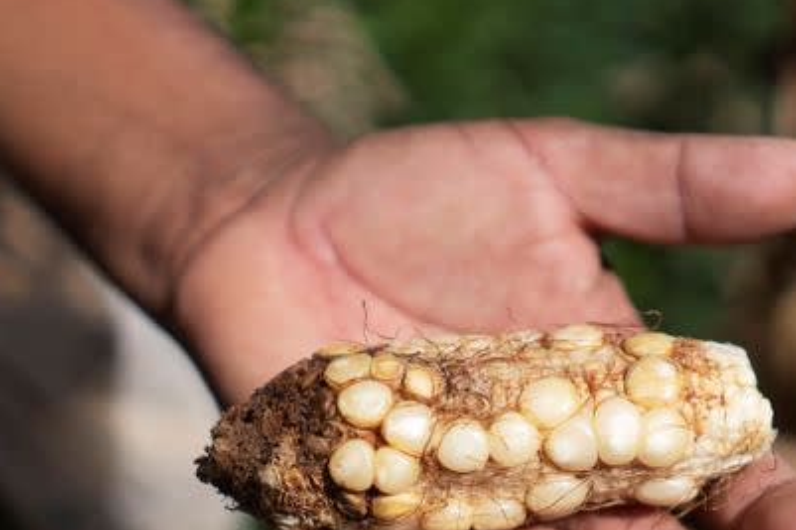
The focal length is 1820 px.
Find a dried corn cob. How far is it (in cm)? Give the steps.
Position in the image: (485, 433)
Opposite edges: (199, 461), (767, 405)
Size in the image = √((767 - 199)² + (461 - 405)²) = 571 px
Physical size ≈ 12.3 cm
Distance from the camera = focal length · physical size / size in the image = 1820 · 12.3 / 571 = 39.2 cm
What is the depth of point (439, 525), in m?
0.391
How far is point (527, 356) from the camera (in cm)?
40.1
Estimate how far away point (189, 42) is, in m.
0.434
